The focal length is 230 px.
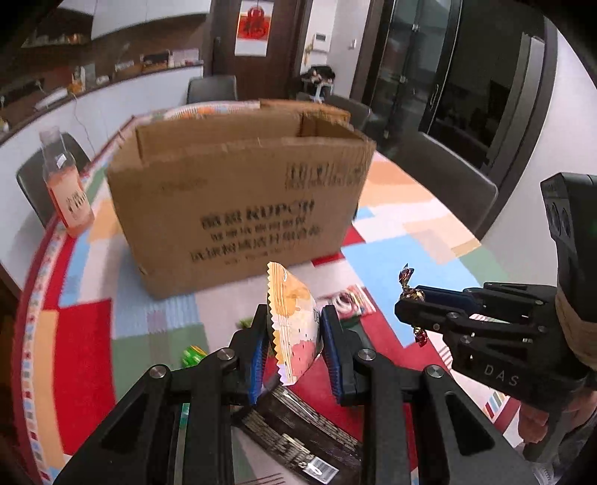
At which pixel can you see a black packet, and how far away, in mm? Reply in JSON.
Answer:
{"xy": [294, 440], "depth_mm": 135}

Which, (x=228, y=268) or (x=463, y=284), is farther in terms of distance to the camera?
(x=463, y=284)

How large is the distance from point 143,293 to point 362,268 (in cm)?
27.1

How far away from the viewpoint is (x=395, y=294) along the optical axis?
26.7 centimetres

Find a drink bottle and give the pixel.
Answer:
(65, 186)

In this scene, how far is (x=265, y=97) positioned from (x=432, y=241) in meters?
2.498

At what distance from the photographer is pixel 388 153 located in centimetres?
164.0

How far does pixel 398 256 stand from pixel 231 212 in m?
0.249

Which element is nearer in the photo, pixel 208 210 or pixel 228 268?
pixel 208 210

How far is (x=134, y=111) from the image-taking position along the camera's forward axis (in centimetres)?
126.7

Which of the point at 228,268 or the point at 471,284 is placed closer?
the point at 228,268

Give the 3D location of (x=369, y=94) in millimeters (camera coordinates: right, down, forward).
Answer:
(642, -1388, 1580)

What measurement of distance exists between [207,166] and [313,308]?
0.114 m

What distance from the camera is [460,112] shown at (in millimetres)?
2142

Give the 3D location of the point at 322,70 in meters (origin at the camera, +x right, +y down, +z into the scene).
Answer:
(0.268, -1.834, 1.742)

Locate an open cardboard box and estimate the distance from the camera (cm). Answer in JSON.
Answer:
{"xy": [238, 201], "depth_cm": 17.3}

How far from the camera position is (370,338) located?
222 millimetres

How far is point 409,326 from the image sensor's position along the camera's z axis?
0.776 feet

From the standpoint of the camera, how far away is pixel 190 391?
0.203 ft

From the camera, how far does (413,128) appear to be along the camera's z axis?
1320 mm
